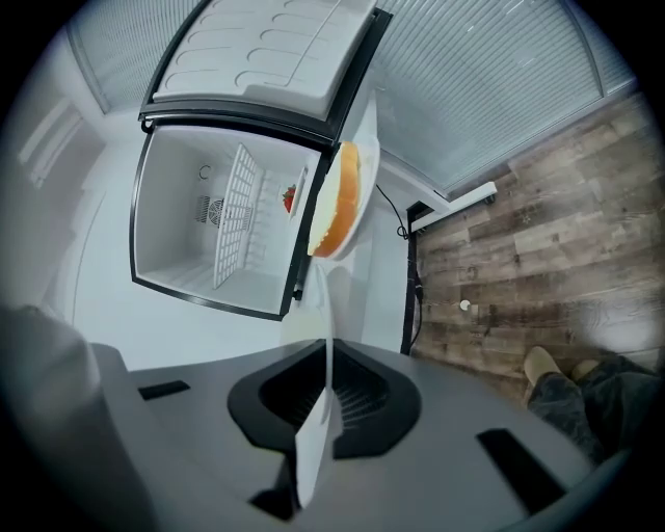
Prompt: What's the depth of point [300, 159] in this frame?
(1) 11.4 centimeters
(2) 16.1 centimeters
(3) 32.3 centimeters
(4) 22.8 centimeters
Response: (3) 32.3 centimeters

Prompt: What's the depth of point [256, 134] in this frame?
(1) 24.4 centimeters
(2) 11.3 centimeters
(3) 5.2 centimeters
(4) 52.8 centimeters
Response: (1) 24.4 centimeters

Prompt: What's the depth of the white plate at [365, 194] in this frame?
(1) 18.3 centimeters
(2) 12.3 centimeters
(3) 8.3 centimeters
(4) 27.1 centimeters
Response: (2) 12.3 centimeters

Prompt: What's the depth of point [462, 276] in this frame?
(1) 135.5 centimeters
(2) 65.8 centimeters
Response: (2) 65.8 centimeters

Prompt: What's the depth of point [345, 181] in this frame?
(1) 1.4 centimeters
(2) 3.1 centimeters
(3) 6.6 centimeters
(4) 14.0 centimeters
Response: (4) 14.0 centimeters

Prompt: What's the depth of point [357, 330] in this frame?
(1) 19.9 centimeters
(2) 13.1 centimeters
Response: (2) 13.1 centimeters

